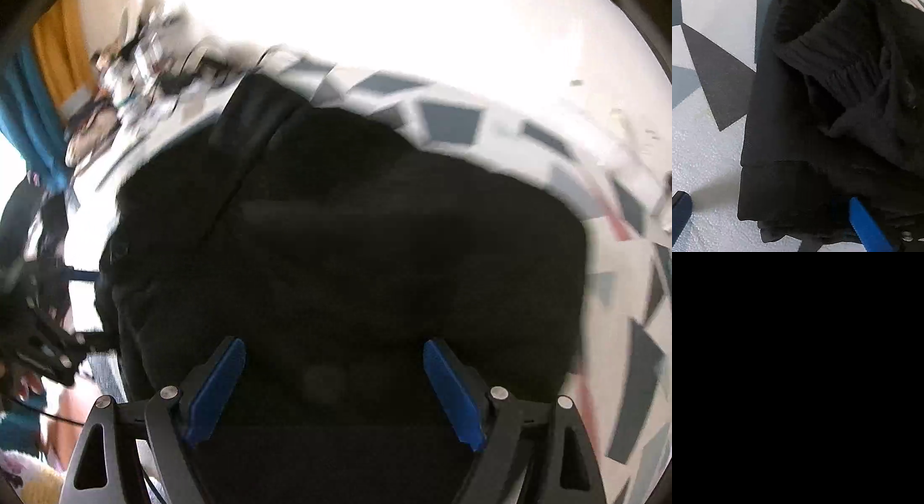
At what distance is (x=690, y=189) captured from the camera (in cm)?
11.4

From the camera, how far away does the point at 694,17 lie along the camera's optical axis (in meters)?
0.161

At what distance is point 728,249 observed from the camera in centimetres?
10.8

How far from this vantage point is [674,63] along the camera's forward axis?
139 mm

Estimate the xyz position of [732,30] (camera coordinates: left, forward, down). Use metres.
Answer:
(0.064, 0.166, -0.100)

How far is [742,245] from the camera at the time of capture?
0.366 ft

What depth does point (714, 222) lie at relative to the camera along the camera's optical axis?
0.367ft

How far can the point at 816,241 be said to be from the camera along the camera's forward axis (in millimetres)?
126

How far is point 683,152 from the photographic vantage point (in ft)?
0.394

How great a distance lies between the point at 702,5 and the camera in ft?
0.556
